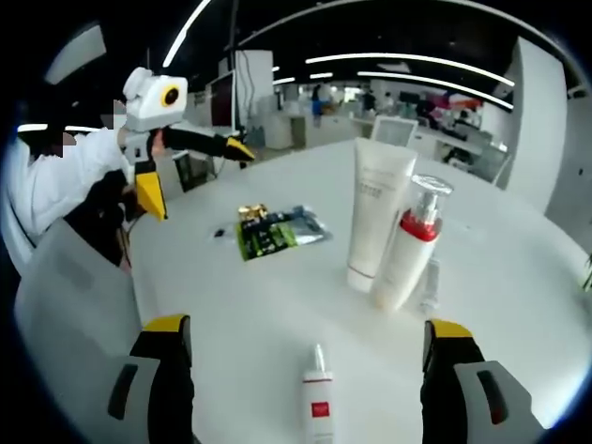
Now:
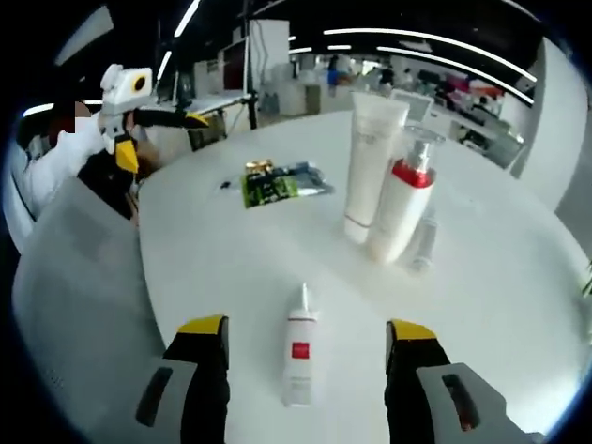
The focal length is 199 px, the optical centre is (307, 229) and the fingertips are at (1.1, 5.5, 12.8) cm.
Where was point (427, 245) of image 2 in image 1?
[431, 285]
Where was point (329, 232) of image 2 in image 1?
[332, 283]
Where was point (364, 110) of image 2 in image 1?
[369, 161]
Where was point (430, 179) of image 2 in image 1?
[437, 230]
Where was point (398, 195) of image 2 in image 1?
[405, 249]
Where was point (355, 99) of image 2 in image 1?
[357, 146]
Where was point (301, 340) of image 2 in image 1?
[320, 400]
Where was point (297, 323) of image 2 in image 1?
[314, 384]
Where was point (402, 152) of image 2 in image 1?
[410, 204]
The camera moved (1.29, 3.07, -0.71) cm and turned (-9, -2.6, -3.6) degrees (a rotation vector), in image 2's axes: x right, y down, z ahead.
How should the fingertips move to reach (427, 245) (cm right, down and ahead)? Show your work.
Match in image 1: (431, 285)
Lens distortion: too large to triangulate
Depth by eye ≈ 22.3 cm
Right of the camera ≈ 15.4 cm
Down from the camera ≈ 2.1 cm
From the fingertips = (right, down, depth) − fingertips = (15.4, 2.1, 22.3) − (1.1, 5.5, 12.8) = (14.3, -3.4, 9.5) cm
Between the fingers? no
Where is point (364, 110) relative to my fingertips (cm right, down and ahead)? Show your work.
Match in image 1: (369, 161)
Lens distortion: too large to triangulate
Depth by eye ≈ 16.3 cm
Right of the camera ≈ 5.5 cm
Down from the camera ≈ -11.6 cm
From the fingertips = (right, down, depth) − fingertips = (5.5, -11.6, 16.3) − (1.1, 5.5, 12.8) = (4.4, -17.1, 3.5) cm
Between the fingers? no
